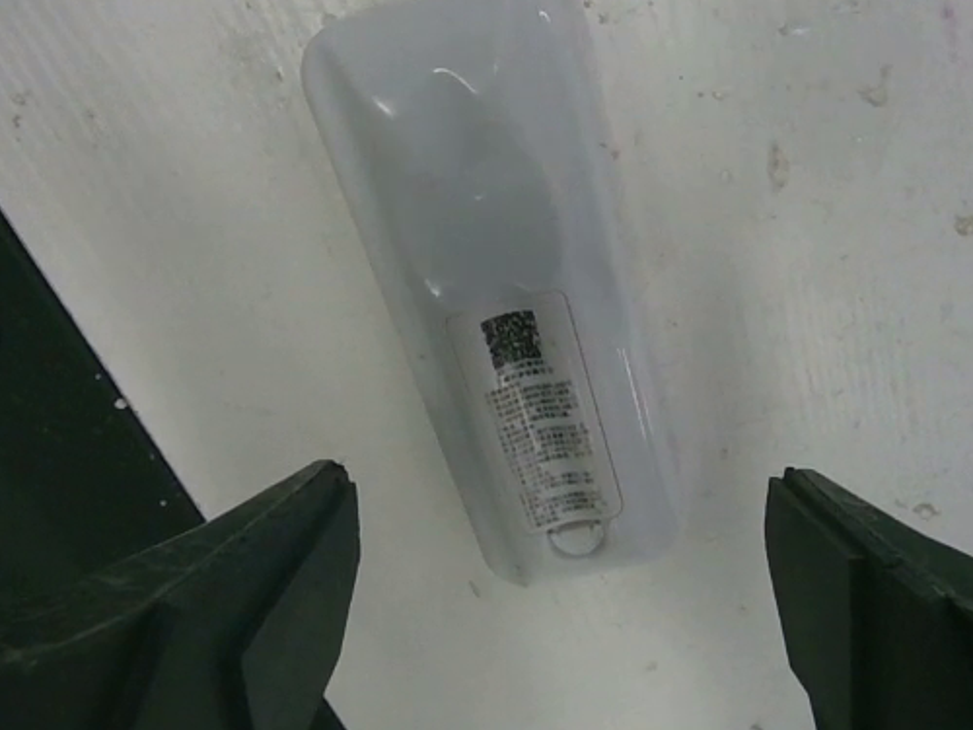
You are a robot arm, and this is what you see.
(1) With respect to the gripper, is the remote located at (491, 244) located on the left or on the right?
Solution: Left.
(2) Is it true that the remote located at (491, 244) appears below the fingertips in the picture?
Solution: No.
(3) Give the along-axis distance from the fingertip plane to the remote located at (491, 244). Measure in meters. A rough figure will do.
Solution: The remote located at (491, 244): 0.04 meters.
